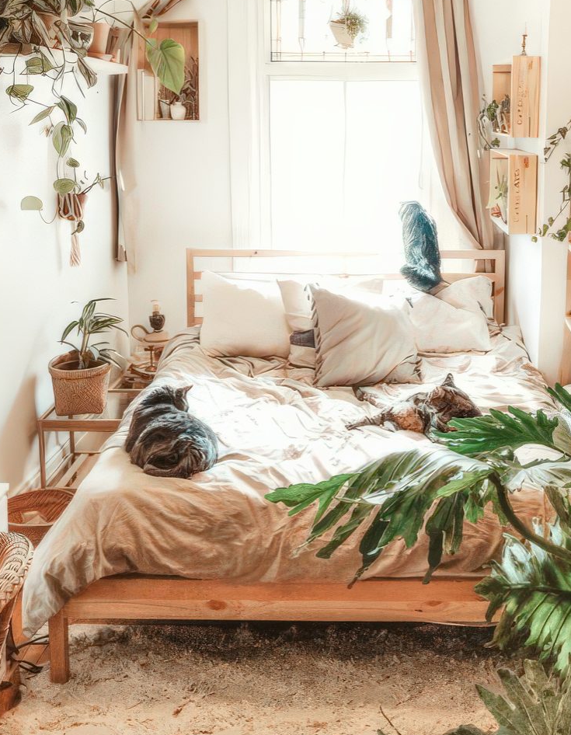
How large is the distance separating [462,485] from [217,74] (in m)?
4.01

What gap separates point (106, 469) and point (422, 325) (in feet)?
6.46

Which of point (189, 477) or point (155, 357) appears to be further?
point (155, 357)

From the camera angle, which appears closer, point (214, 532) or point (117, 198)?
point (214, 532)

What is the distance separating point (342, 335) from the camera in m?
4.08

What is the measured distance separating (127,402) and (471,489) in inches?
141

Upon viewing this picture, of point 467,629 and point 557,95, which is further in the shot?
point 557,95

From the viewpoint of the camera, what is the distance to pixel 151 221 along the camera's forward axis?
5.24 metres

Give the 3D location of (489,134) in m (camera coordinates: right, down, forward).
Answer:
(1.00, -1.14, 4.81)

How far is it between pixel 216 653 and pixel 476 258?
2678 mm

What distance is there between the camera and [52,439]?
4.30 m

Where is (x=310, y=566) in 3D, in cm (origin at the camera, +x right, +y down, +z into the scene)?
(7, 58, 281)

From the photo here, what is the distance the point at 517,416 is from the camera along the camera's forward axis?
163 cm

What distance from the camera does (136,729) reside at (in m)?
2.61

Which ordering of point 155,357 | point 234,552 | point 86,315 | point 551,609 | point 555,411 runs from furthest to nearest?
point 155,357 > point 86,315 > point 555,411 > point 234,552 > point 551,609

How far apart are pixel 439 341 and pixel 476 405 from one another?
3.05 feet

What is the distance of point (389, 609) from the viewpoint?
9.27ft

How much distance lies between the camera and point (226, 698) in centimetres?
276

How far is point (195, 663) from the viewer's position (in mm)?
2941

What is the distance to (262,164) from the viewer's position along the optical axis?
17.0 ft

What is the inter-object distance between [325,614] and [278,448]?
62 cm

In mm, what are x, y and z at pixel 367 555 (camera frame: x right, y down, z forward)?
(129, 295, 1531)

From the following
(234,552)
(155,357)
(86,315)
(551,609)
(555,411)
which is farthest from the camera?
(155,357)
